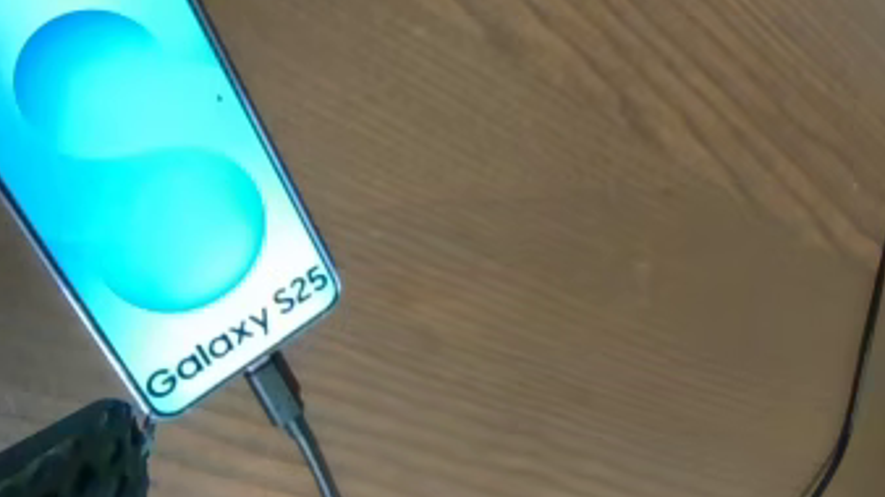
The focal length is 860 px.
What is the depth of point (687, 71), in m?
0.404
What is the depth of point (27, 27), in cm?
22.2
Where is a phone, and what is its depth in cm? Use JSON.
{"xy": [43, 11], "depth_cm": 22.4}
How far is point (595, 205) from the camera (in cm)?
37.4
